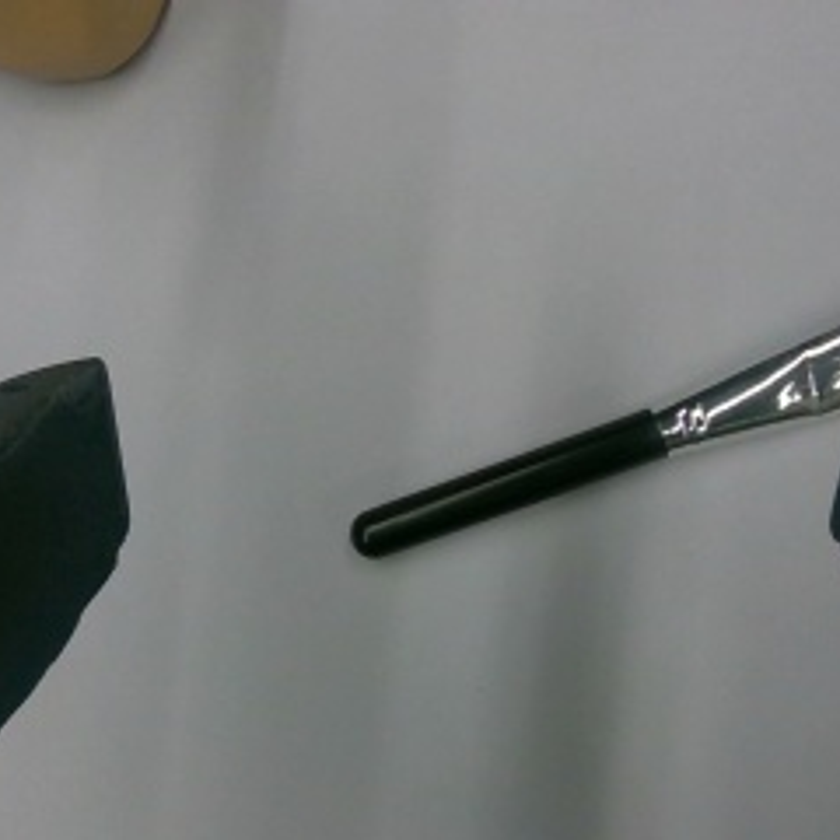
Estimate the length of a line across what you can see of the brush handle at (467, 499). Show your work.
Physical size: about 7.4 cm
Edges: (356, 540), (659, 431)
Size in pixels = sqrt((659 - 356)^2 + (540 - 431)^2) = 322 px
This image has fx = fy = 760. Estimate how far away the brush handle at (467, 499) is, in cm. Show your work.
Distance = focal length * physical size / size in pixels = 760 * 7.4 / 322 = 17.5 cm
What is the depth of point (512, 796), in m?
0.178
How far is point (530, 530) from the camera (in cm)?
18.2
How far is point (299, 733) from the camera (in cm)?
18.9
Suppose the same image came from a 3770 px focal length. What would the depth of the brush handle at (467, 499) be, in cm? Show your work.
Distance = focal length * physical size / size in pixels = 3770 * 7.4 / 322 = 86.6 cm
